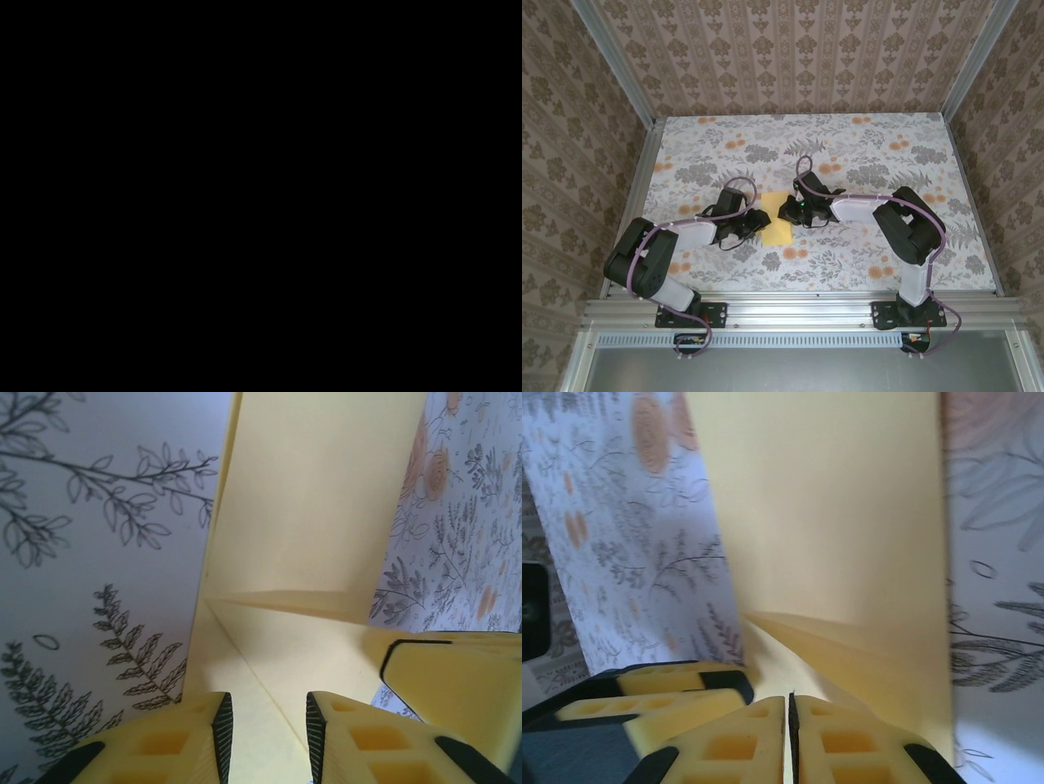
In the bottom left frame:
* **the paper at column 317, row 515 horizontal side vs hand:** right
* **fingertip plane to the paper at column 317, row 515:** 1.7 in
